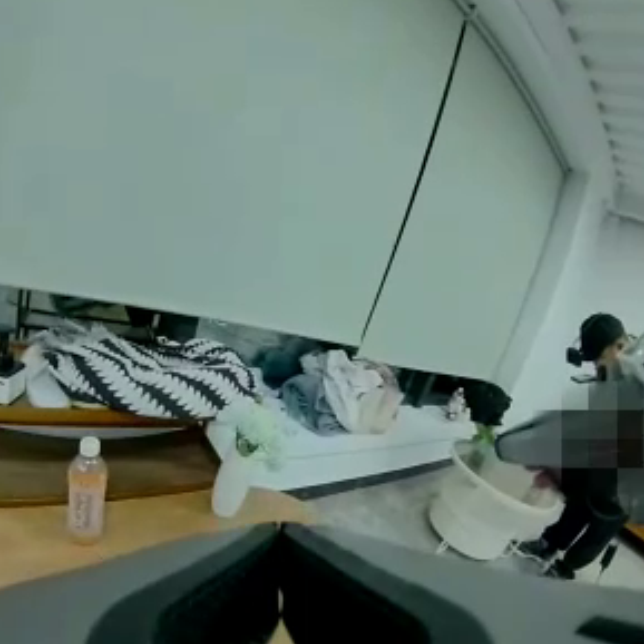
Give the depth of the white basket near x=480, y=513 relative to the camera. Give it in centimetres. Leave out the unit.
140.6
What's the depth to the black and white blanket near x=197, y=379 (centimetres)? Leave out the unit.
66.0
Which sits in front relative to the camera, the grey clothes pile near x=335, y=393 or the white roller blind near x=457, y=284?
grey clothes pile
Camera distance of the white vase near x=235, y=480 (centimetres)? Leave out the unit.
70.2
